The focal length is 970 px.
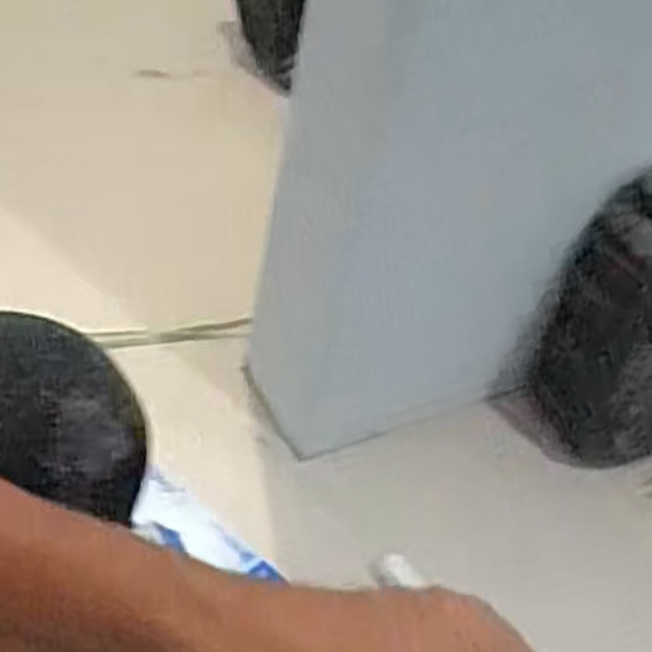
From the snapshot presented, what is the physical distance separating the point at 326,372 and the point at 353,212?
0.270 meters

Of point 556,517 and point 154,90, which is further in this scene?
point 154,90

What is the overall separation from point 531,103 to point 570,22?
0.335 feet

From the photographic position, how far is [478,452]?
102.9cm

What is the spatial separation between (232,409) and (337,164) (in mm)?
280

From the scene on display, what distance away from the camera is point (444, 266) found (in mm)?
1187

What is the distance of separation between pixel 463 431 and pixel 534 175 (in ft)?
1.019

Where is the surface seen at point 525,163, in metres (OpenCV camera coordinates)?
(0.218, -0.179, 1.093)

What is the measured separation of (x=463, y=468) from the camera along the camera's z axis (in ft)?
3.387

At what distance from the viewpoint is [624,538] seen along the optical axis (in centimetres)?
103.5

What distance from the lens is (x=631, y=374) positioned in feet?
3.166

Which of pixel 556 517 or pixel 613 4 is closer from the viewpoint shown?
pixel 613 4

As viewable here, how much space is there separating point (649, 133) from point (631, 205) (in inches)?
9.47

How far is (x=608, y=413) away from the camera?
99.6 cm

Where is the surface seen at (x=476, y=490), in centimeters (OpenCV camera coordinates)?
(16.0, 17.6, 104.1)

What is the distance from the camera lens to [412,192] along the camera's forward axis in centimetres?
108.0

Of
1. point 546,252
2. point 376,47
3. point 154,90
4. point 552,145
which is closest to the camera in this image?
point 376,47

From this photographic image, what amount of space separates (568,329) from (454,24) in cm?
32.0

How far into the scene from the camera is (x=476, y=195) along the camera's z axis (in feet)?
3.672

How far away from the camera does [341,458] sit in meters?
1.028

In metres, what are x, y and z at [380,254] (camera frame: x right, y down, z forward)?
(0.063, -0.085, 1.158)

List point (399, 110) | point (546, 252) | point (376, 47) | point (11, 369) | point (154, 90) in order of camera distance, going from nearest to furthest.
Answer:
point (11, 369) → point (376, 47) → point (399, 110) → point (546, 252) → point (154, 90)

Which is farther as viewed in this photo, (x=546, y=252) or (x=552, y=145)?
(x=546, y=252)
